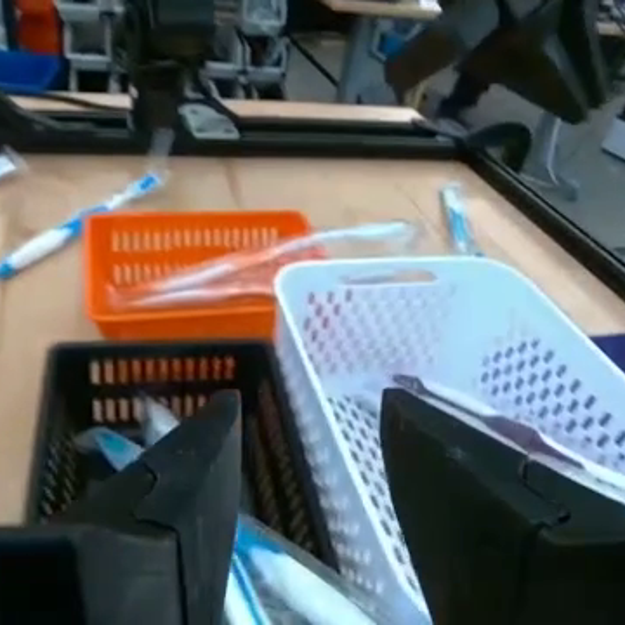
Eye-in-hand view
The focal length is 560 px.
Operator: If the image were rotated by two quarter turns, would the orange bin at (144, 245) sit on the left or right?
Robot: right
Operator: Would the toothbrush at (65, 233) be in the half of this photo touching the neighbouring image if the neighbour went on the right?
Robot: no
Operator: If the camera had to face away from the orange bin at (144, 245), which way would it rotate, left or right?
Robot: right
